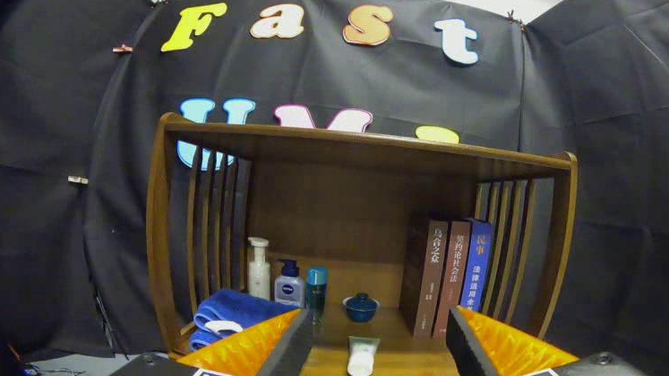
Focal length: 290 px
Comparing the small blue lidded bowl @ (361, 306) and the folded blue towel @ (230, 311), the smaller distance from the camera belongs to the folded blue towel.
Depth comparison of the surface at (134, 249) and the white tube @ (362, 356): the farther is the surface at (134, 249).
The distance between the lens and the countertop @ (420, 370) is 14.3 inches.
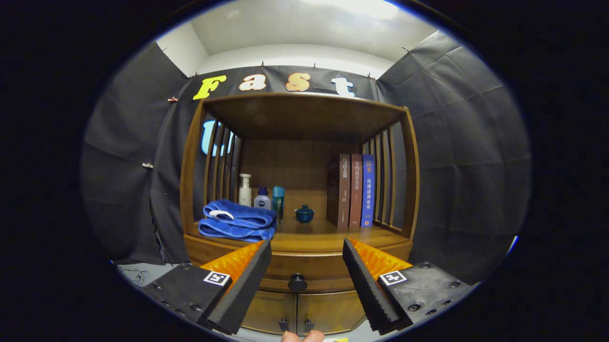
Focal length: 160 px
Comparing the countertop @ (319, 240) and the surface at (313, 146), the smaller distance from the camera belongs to the countertop @ (319, 240).
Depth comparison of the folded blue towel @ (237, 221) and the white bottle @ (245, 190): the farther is the white bottle.
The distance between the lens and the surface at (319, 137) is 24.0 inches.
